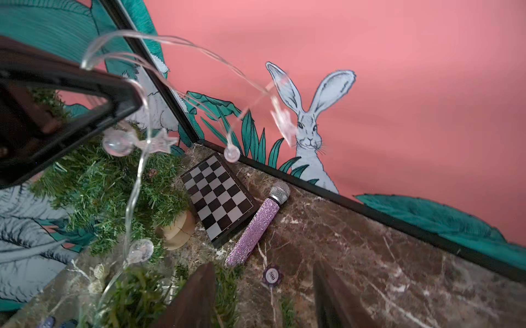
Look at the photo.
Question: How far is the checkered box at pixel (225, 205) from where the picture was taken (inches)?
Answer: roughly 19.5 in

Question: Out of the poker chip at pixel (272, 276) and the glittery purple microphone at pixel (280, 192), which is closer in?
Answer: the poker chip

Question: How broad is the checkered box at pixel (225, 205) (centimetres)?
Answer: roughly 14.0 cm

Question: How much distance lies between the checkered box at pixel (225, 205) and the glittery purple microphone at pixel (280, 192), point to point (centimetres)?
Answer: roughly 15.3 cm

